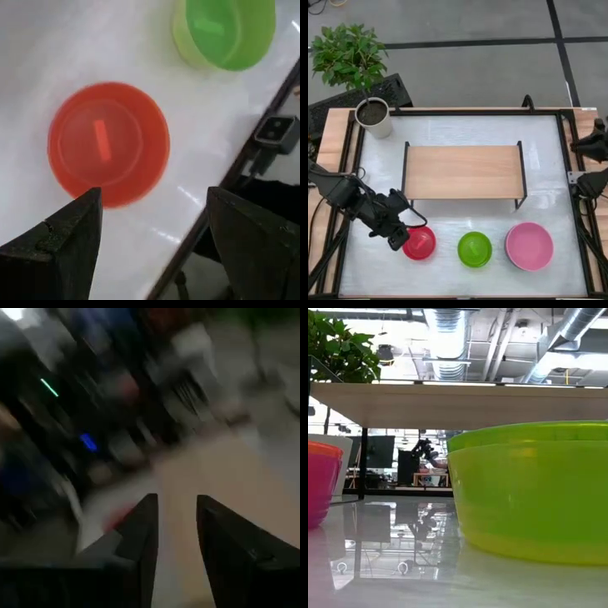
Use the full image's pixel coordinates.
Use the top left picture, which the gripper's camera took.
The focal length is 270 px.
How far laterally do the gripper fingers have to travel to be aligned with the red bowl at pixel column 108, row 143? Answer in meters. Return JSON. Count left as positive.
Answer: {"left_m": 0.036}
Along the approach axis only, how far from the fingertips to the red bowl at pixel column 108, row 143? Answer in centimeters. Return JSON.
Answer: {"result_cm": 19.8}
